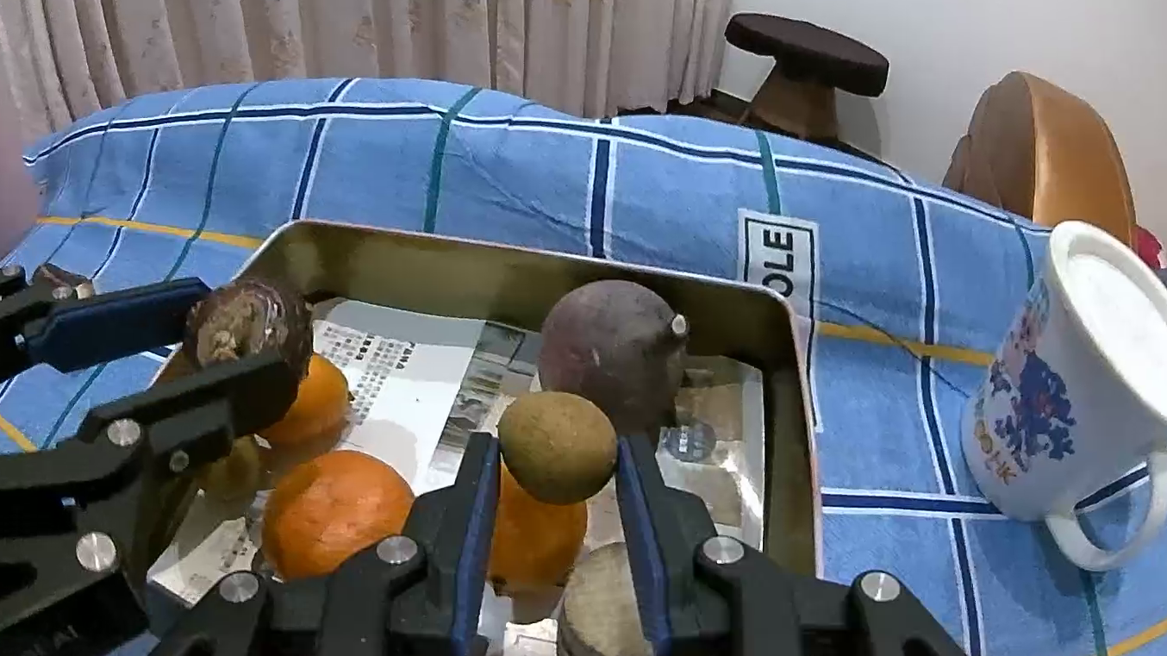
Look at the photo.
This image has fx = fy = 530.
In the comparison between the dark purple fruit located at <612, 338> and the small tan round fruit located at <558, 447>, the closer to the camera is the small tan round fruit.
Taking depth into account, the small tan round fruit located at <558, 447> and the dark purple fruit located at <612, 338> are 0.05 meters apart.
